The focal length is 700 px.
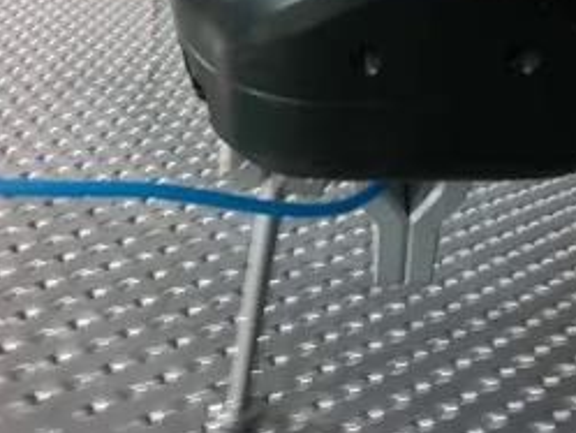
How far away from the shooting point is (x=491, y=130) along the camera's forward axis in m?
0.087

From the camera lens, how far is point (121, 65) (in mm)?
517

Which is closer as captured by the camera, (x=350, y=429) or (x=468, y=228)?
(x=350, y=429)

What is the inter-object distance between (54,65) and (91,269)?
0.229 m

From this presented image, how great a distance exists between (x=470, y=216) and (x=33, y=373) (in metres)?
0.262

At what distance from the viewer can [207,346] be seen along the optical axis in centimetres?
29.2

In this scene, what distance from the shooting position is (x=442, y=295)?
0.348 meters

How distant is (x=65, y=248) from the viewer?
33.3 cm

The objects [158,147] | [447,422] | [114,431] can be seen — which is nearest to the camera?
[114,431]

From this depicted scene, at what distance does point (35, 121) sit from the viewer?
0.431 meters

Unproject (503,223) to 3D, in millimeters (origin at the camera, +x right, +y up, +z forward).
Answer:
(131, -4, 419)

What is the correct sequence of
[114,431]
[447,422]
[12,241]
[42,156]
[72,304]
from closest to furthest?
1. [114,431]
2. [447,422]
3. [72,304]
4. [12,241]
5. [42,156]

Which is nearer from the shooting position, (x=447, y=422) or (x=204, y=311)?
(x=447, y=422)

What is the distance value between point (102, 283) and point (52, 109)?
0.173m

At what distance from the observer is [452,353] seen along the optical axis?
0.311 m

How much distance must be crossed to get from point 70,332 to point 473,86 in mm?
240

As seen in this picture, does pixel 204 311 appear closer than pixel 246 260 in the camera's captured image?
Yes

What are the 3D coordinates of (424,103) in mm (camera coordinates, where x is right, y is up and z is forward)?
(17, 14, 85)

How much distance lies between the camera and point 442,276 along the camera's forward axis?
0.362 m

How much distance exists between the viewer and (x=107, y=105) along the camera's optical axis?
46.1 centimetres

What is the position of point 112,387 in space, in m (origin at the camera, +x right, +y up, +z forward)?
(-0.065, -0.063, 0.266)

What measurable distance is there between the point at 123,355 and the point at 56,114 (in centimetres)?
21.0

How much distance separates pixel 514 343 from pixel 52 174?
0.251 meters
